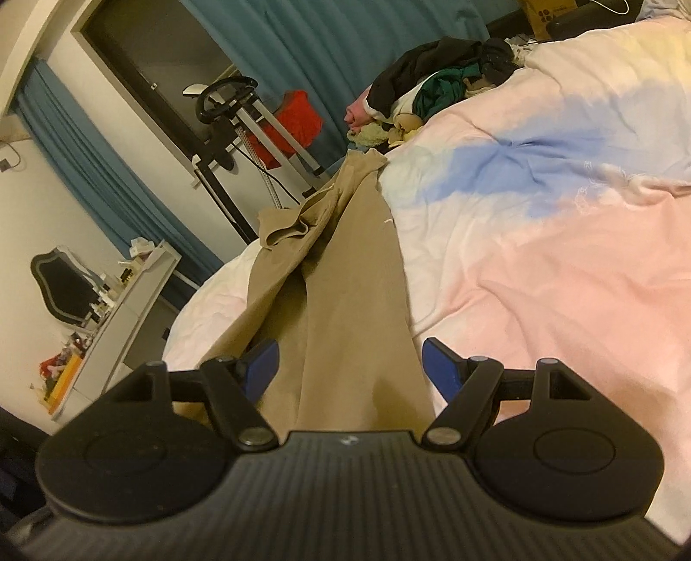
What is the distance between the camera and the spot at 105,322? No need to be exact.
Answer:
Approx. 43 in.
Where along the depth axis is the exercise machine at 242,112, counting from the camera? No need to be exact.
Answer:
Approx. 36 in.
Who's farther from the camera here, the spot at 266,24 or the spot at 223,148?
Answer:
The spot at 223,148.
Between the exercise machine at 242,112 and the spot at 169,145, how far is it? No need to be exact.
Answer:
Approx. 36 in.
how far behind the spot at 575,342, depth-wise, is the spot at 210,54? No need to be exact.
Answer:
Approx. 46 in.
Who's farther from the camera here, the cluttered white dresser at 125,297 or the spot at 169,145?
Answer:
The spot at 169,145.
